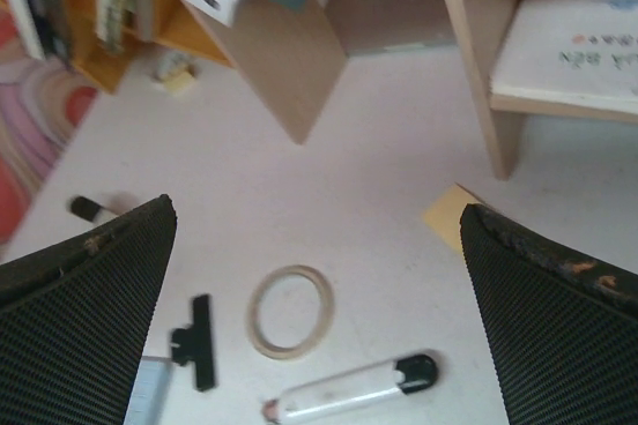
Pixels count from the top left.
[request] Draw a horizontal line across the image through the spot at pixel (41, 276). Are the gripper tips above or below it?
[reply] above
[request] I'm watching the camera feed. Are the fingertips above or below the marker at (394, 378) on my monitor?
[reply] above
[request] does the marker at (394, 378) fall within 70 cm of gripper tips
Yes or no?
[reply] yes
